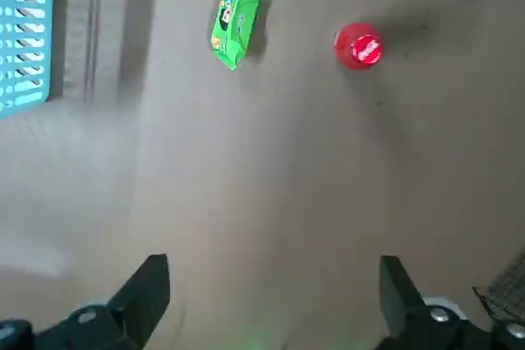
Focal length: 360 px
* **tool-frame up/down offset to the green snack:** Up 18 cm
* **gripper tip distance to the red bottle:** 22 cm
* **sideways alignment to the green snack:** Left 6 cm
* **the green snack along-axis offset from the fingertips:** 31 cm
